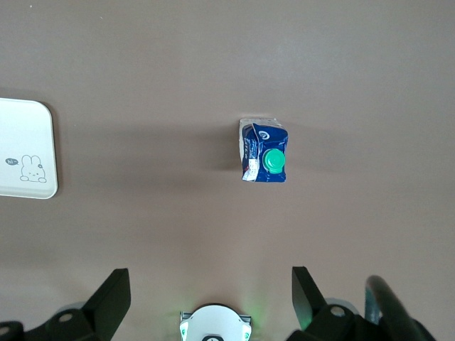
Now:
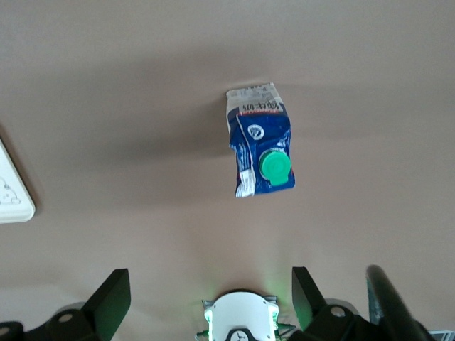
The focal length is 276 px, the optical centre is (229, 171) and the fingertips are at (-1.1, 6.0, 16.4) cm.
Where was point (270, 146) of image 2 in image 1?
[273, 145]
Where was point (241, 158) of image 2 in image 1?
[252, 148]
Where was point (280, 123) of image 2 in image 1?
[281, 133]
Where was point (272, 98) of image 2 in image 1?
[275, 124]
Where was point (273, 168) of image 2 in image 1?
[273, 160]
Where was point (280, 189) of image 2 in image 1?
[275, 181]
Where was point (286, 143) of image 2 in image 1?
[283, 146]
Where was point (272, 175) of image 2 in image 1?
[271, 165]
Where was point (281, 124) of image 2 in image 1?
[282, 133]
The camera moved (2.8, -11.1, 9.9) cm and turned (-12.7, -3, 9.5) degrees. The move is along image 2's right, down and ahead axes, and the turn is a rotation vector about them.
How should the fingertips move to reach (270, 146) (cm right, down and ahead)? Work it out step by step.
Same point in image 1: (273, 145)
Lens distortion: small
With the camera's turn undone = (273, 145) rotated by (12.7, 3, -9.5) degrees = (280, 72)
Disparity in y = 72 − 146 = -74 px
Pixels from centre = 72 − 171 = -99 px
Depth = (focal length × move down − pixels from centre × move ahead) / disparity = (276 × (-11.1) − (-99) × 9.9) / (-74) = (-3063.6 − (-980.1)) / (-74) = -2083.5 / (-74) = 28.2 cm
Right of the camera = (x − centre x) × depth / focal length = (270 − 229) × 28.2 / 276 = 4.2 cm
Down from the camera = (y − centre y) × depth / focal length = (146 − 171) × 28.2 / 276 = -2.6 cm
Offset = (right, down, depth) − fingertips = (4.2, -2.6, 28.2) − (-1.1, 6.0, 16.4) = (5.3, -8.6, 11.8) cm
Between the fingers? no
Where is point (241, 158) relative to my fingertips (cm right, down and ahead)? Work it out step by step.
Same point in image 1: (252, 148)
Lens distortion: small
With the camera's turn undone = (252, 148) rotated by (12.7, 3, -9.5) degrees = (258, 79)
Disparity in y = 79 − 158 = -79 px
Pixels from centre = 79 − 171 = -92 px
Depth = (focal length × move down − pixels from centre × move ahead) / disparity = (276 × (-11.1) − (-92) × 9.9) / (-79) = (-3063.6 − (-910.8)) / (-79) = -2152.8 / (-79) = 27.3 cm
Right of the camera = (x − centre x) × depth / focal length = (241 − 229) × 27.3 / 276 = 1.2 cm
Down from the camera = (y − centre y) × depth / focal length = (158 − 171) × 27.3 / 276 = -1.3 cm
Offset = (right, down, depth) − fingertips = (1.2, -1.3, 27.3) − (-1.1, 6.0, 16.4) = (2.3, -7.3, 10.9) cm
Between the fingers? no
